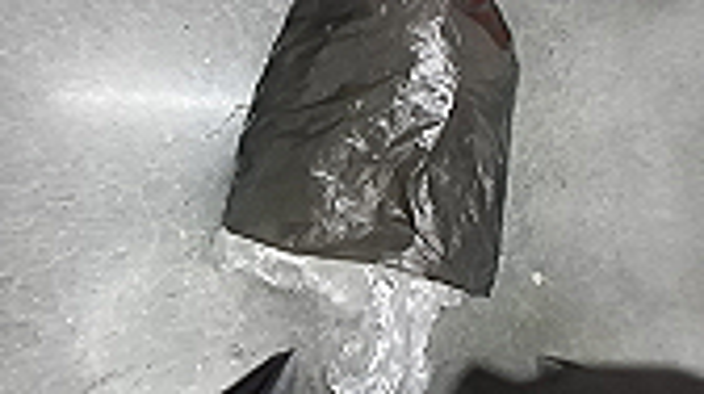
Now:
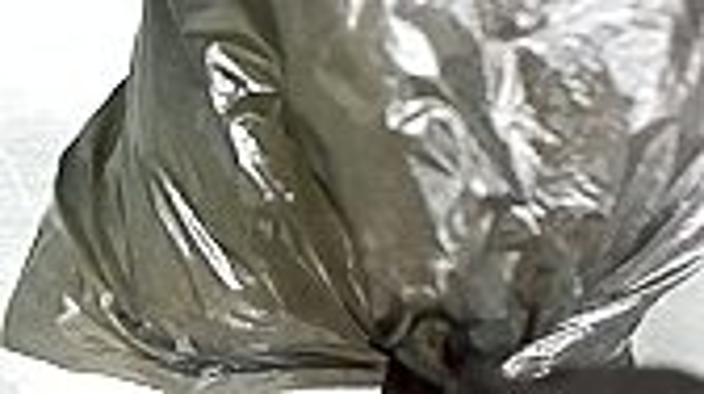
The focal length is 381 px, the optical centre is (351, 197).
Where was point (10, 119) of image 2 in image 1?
[148, 184]
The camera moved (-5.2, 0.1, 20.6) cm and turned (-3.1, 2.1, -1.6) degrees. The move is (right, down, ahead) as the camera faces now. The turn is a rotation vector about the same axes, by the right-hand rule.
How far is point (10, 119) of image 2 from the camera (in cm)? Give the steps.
In image 1: (148, 184)
Lens distortion: small
Without the rotation = (148, 184) rotated by (3.1, -2.1, 1.6) degrees = (130, 157)
Parallax in x = 130 - 10 = 120 px
Pixels from centre = 130 - 351 = -221 px
Depth = (focal length × move right - pixels from centre × move ahead) / parallax = (381 × (-5.2) - (-221) × 20.6) / 120 = (-1981.2 - (-4552.6)) / 120 = 2571.4 / 120 = 21.4 cm
